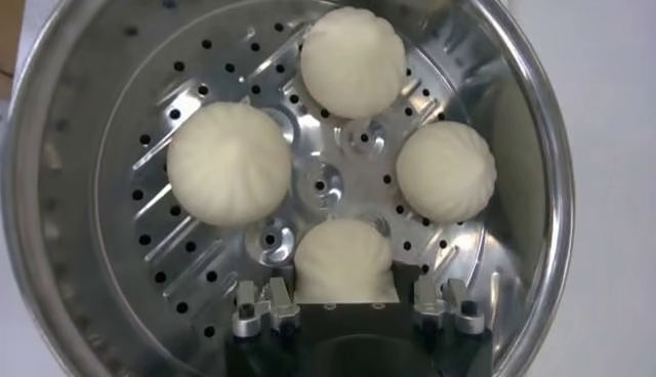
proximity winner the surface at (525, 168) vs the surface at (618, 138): surface at (525, 168)
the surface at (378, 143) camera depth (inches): 10.1
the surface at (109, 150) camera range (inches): 8.1
